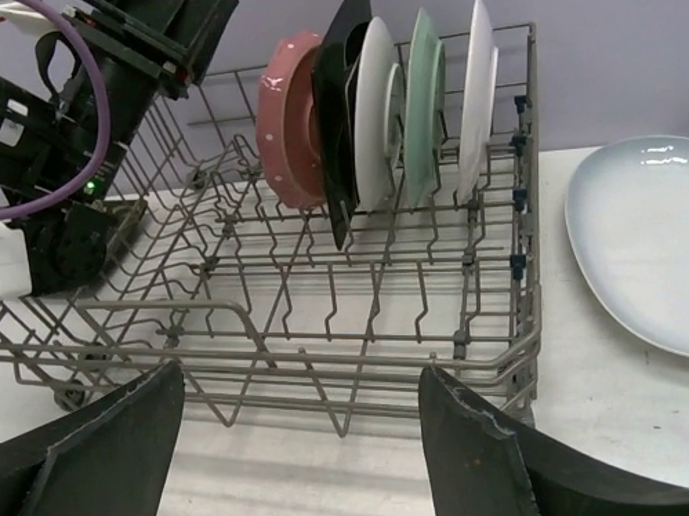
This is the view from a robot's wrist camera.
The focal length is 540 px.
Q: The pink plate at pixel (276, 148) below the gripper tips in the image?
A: no
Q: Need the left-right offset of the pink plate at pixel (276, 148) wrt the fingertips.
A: 4 centimeters to the left
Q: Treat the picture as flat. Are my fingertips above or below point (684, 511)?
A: above
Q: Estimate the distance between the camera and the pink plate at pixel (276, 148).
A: ~51 centimeters
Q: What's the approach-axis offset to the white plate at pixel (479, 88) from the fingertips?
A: ~38 centimeters
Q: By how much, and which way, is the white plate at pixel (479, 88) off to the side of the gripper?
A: 14 centimeters to the right
